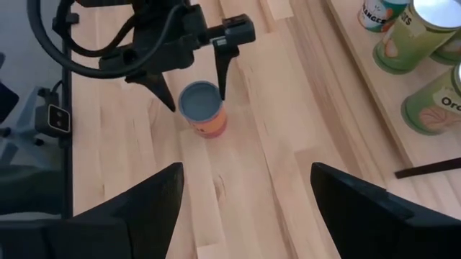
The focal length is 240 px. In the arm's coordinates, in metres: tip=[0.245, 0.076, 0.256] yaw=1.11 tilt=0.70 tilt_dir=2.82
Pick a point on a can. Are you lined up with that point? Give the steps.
Can: at (426, 25)
Going straight down, the gripper lands at: (255, 200)
Offset right in the image: about 0.209 m
Offset up in the image: about 0.193 m
Image right, in the arm's axes = (cos(yaw), sin(yaw)) = (cos(1.11), sin(1.11)) = (0.445, 0.896)
Image up, in the arm's axes = (-sin(yaw), cos(yaw)) = (-0.896, 0.445)
Move = offset right * image right + offset up * image up = 0.209 * (0.445, 0.896) + 0.193 * (-0.896, 0.445) = (-0.080, 0.273) m
Target = tip + move = (0.245, 0.076) + (-0.080, 0.273) = (0.165, 0.349) m
Length of the move = sqrt((-0.080)^2 + 0.273^2) = 0.284 m
Lined up (within 0.02 m)? 0.284 >= 0.02, so no
